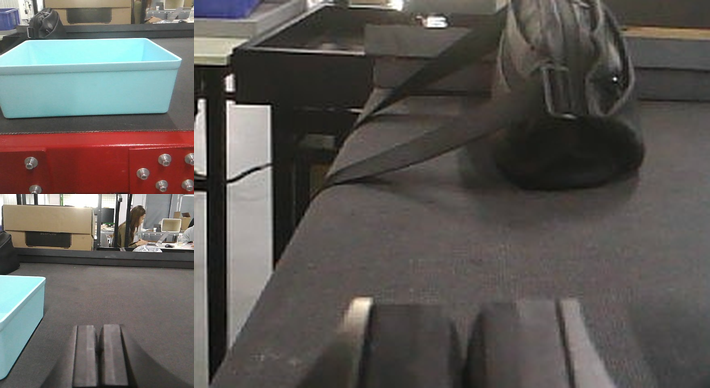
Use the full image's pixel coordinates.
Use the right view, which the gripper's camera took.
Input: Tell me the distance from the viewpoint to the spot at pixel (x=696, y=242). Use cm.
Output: 67.1 centimeters
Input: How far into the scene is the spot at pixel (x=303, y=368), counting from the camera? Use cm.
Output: 47.9 centimeters
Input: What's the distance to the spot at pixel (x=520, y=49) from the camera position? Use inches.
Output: 29.3 inches
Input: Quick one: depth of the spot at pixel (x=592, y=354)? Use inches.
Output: 3.9 inches
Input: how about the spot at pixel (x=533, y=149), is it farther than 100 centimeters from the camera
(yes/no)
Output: No
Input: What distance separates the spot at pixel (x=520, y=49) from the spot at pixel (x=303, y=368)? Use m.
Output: 0.364 meters
